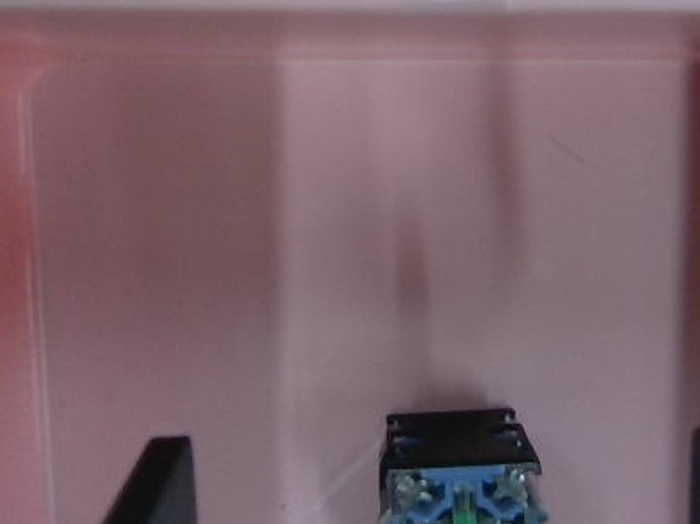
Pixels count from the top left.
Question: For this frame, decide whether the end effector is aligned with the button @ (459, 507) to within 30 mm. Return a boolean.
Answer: True

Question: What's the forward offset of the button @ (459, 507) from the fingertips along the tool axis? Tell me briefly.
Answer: 12 mm forward.

